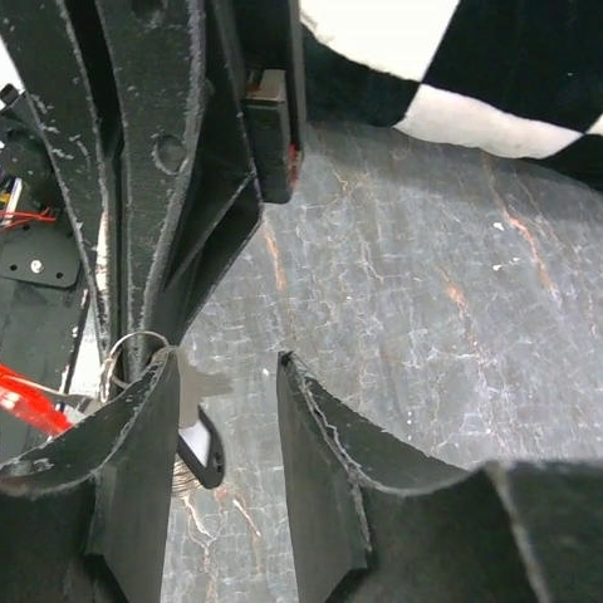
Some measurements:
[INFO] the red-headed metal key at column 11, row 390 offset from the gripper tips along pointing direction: 1.3 centimetres
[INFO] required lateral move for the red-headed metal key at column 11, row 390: left
